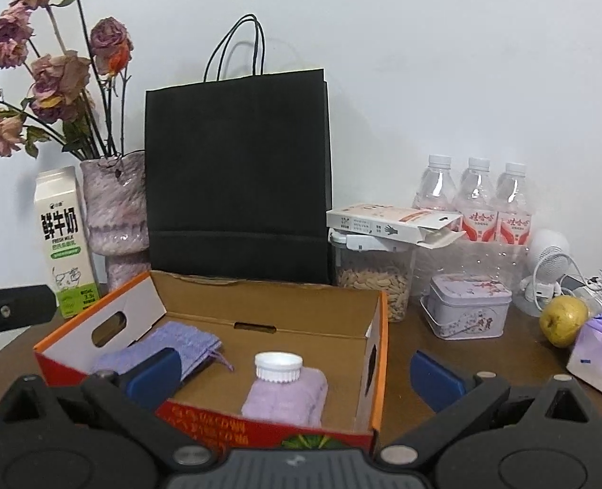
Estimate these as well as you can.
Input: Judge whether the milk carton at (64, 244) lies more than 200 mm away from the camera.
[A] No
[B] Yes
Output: B
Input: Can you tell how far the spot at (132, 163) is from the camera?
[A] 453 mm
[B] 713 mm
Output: A
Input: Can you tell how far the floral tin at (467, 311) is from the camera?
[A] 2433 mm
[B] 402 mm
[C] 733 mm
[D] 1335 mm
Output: B
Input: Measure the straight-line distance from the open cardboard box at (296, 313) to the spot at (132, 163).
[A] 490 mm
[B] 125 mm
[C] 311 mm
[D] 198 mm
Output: C
